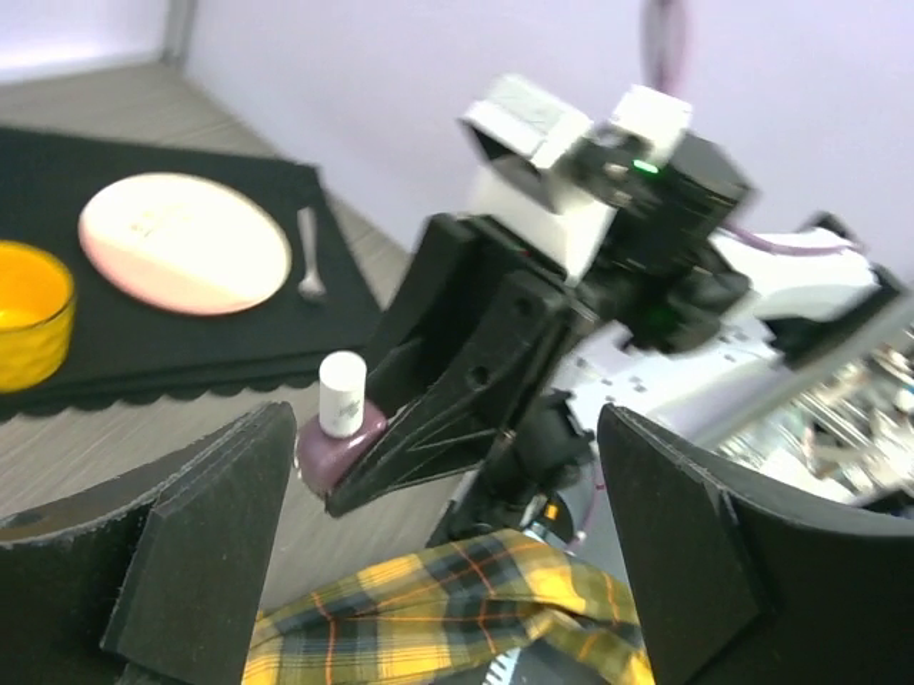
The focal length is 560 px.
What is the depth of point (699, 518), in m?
0.088
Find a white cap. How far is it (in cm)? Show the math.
Location: (344, 370)
Endpoints: (320, 394), (364, 394)
Apparent size = 364 - 320 = 44 px
Real size ≈ 1.5 cm
Depth = focal length × real size / apparent size = 560 × 1.5 / 44 = 19.1 cm
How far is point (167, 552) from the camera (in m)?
0.081
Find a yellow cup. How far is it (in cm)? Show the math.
Location: (36, 281)
Endpoints: (37, 249), (37, 383)
Apparent size = 383 - 249 = 134 px
Real size ≈ 10.7 cm
Depth = focal length × real size / apparent size = 560 × 10.7 / 134 = 44.7 cm
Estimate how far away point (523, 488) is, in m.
0.576
